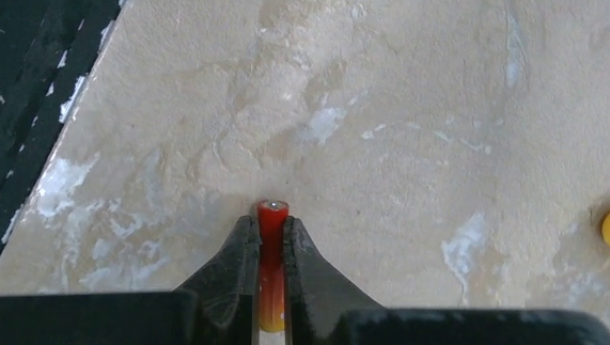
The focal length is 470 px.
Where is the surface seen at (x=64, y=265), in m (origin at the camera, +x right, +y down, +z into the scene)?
(-0.080, 0.031, 0.151)

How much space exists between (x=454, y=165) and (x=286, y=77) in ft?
0.216

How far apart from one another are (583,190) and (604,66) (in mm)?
44

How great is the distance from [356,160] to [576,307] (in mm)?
105

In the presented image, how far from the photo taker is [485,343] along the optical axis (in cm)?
3.3

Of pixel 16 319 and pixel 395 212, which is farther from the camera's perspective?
pixel 395 212

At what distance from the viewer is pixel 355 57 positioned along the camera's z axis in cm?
15.0

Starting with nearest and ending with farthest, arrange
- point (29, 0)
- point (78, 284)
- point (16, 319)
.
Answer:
1. point (16, 319)
2. point (29, 0)
3. point (78, 284)

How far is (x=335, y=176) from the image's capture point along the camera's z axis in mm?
158

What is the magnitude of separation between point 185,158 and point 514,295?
130 millimetres

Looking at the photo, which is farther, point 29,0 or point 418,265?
point 418,265

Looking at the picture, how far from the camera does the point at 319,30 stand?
0.147 meters

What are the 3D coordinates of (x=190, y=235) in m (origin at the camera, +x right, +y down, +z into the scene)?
(-0.039, 0.021, 0.155)

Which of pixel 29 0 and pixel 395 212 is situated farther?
pixel 395 212

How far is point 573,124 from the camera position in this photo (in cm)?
16.7

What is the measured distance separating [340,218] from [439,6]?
0.077m

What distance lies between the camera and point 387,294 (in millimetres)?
171

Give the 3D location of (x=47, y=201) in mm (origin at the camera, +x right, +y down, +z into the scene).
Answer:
(-83, 9, 146)

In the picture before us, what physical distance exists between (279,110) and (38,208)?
3.32 inches

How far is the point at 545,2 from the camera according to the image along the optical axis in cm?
15.6

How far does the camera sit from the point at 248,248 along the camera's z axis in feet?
0.366

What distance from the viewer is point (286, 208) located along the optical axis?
5.78 inches

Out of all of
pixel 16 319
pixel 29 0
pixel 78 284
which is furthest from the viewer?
pixel 78 284
